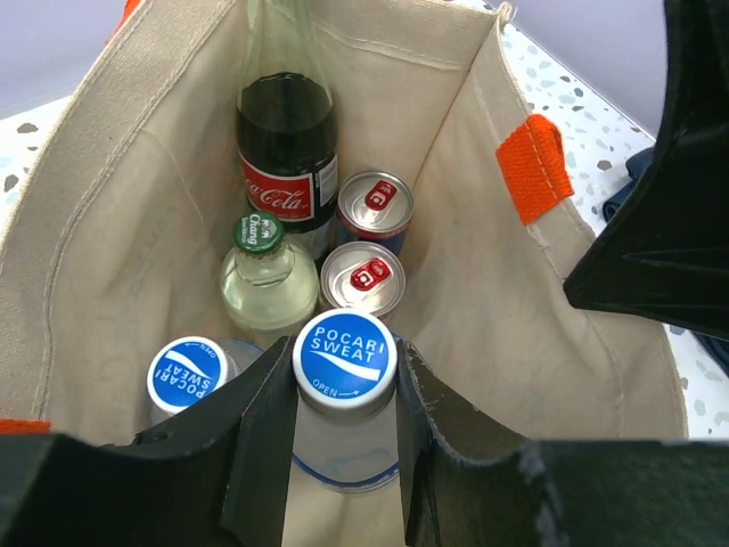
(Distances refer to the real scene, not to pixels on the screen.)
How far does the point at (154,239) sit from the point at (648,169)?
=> Around 21.0 centimeters
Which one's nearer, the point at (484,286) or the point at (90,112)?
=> The point at (90,112)
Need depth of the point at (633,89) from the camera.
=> Around 58.1 centimeters
